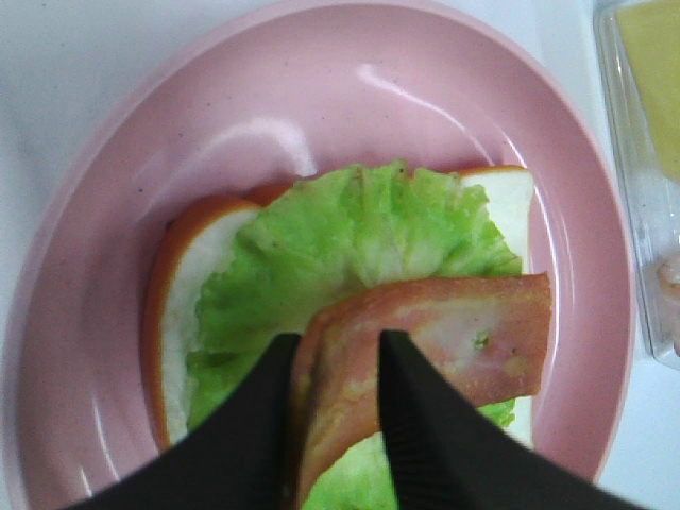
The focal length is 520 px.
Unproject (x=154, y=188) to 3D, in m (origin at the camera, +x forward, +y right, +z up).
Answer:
(0.140, -0.049, 0.011)

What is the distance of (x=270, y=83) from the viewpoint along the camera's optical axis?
0.151m

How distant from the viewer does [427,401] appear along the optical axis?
0.087m

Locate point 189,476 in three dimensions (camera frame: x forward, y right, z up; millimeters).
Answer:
(66, -19, -31)

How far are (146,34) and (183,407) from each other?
10.1 cm

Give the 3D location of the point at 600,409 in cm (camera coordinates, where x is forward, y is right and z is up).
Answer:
(20.7, 10.3, -6.9)

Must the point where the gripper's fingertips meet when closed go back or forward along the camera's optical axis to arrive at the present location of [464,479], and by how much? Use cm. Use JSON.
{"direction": "back", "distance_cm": 5.6}

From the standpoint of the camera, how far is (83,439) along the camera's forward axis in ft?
0.428

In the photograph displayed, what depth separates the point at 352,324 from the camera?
0.432 feet

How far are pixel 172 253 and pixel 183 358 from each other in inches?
1.05

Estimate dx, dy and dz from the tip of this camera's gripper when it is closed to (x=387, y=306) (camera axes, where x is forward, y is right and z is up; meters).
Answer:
(0.027, 0.014, 0.011)

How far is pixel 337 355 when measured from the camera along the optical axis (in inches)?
4.77

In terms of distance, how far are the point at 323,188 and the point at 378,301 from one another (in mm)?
35

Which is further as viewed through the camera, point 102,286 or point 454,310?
point 454,310

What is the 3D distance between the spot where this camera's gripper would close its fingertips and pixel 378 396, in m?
0.011

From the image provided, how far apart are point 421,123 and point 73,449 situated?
14.0 centimetres

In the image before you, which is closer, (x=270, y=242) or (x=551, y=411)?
(x=270, y=242)

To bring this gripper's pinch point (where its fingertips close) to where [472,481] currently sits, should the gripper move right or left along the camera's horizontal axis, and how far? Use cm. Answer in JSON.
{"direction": "right", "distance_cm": 1.6}

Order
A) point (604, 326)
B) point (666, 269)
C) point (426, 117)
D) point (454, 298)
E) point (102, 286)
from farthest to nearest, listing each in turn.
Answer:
point (666, 269) → point (604, 326) → point (426, 117) → point (454, 298) → point (102, 286)

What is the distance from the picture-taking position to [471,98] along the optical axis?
18.1cm

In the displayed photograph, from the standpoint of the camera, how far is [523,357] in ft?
0.573

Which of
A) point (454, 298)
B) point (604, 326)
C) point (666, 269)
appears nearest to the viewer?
point (454, 298)

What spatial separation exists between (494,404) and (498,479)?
0.122 m

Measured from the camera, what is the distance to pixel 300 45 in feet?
0.482

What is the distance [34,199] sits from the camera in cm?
13.6

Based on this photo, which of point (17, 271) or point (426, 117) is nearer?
point (17, 271)
